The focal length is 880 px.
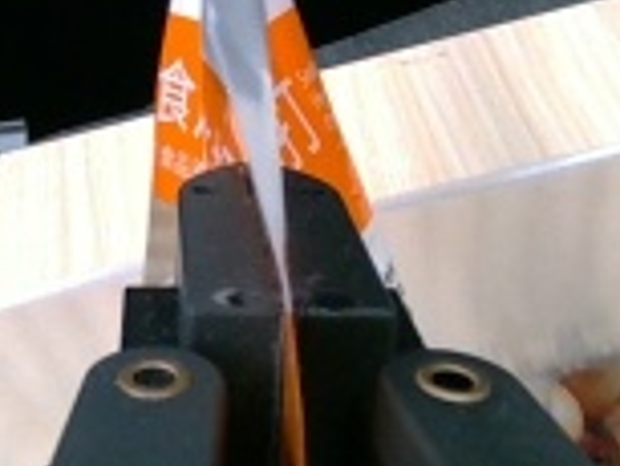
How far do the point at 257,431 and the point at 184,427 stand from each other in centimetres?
1.6

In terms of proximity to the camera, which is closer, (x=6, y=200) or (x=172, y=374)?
(x=172, y=374)

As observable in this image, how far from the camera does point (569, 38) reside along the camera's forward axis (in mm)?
398

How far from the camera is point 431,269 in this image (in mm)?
260

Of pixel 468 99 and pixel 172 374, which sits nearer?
pixel 172 374

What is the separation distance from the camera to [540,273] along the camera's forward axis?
272 millimetres

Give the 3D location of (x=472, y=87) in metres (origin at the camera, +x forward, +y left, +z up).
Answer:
(0.388, -0.067, 0.063)

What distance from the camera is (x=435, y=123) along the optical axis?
37.8cm

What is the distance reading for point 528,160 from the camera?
0.362 m

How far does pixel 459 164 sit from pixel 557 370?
9.6 cm

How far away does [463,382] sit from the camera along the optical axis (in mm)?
75

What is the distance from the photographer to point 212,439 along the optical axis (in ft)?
0.211

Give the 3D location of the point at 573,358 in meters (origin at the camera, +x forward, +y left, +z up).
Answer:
(0.303, -0.082, -0.039)

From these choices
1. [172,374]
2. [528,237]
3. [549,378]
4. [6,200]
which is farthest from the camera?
[6,200]

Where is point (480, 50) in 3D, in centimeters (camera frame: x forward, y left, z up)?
(40.0, -7.3, 8.1)

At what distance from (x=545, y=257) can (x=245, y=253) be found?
19.3 centimetres

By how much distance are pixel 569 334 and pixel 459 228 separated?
71 mm

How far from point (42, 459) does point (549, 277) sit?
0.168 meters

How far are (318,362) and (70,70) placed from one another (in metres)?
0.935

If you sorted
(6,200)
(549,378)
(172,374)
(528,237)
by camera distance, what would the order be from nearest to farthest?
(172,374), (528,237), (549,378), (6,200)

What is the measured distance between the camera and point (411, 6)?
1039 mm

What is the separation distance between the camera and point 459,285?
0.268 metres
